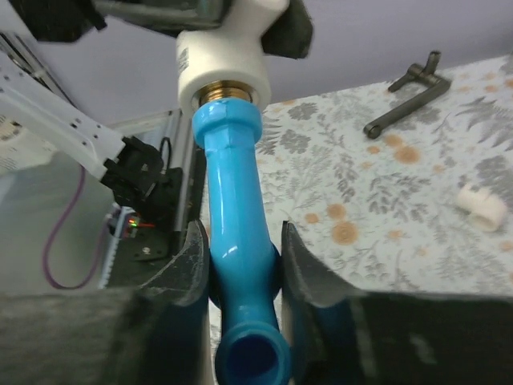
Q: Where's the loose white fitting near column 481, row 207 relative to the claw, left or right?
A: For alignment with the loose white fitting near column 481, row 207, the direction of travel is right.
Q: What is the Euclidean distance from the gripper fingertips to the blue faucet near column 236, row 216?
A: The separation between the fingertips and the blue faucet near column 236, row 216 measures 2 in.
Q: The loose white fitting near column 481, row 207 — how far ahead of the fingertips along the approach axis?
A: The approach-axis offset between the TCP and the loose white fitting near column 481, row 207 is 6 in.
